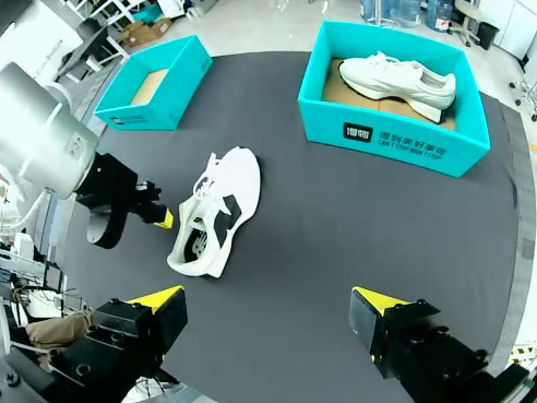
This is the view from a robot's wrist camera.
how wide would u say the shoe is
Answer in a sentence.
I'd say 0.121 meters.
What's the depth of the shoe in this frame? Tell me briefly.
Maybe 0.430 meters.
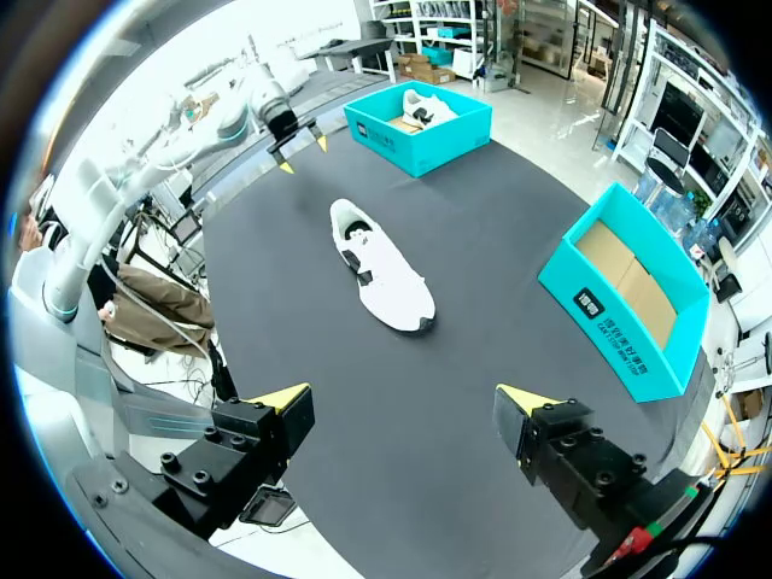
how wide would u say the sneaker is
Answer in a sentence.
I'd say 0.096 meters.
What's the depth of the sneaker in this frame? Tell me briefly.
Maybe 0.444 meters.
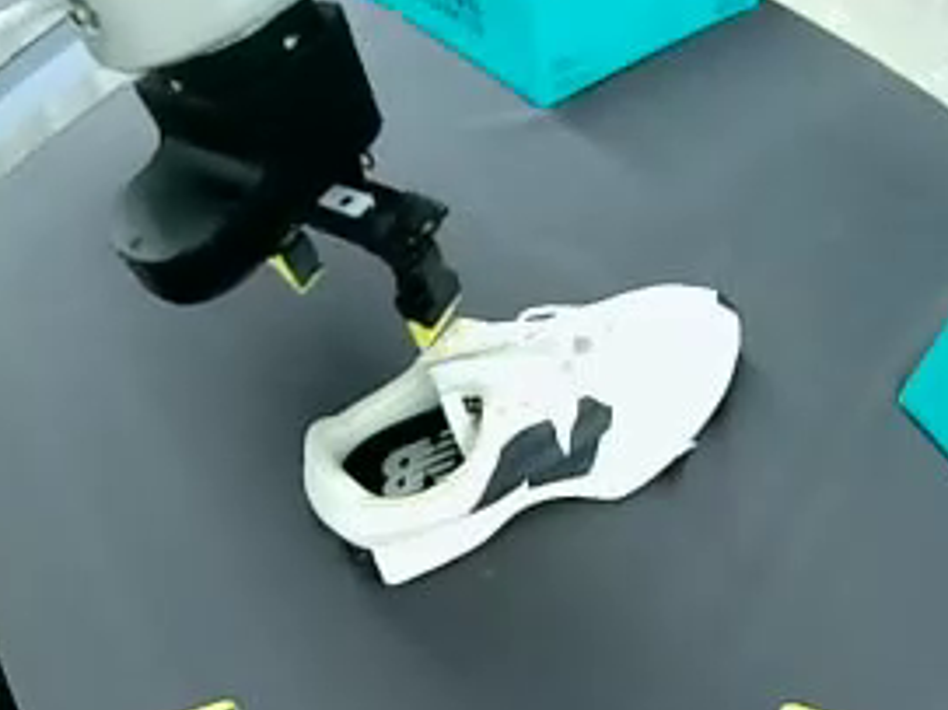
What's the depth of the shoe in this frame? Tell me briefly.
Maybe 0.406 meters.
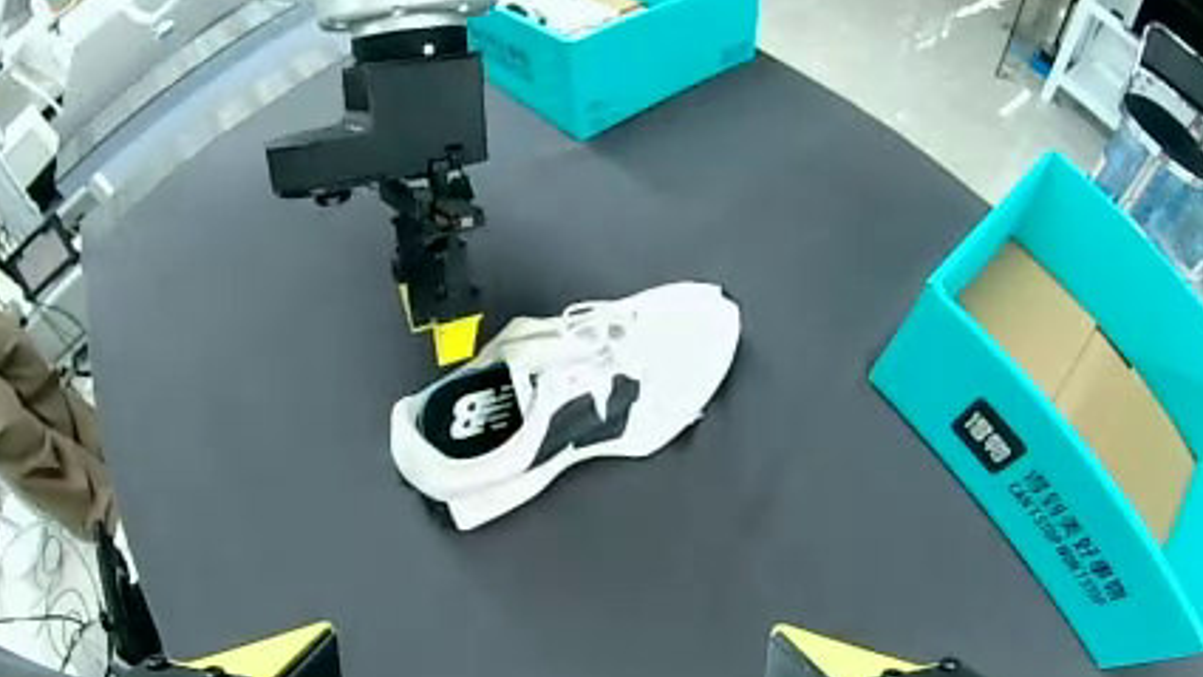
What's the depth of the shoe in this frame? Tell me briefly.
Maybe 0.395 meters.
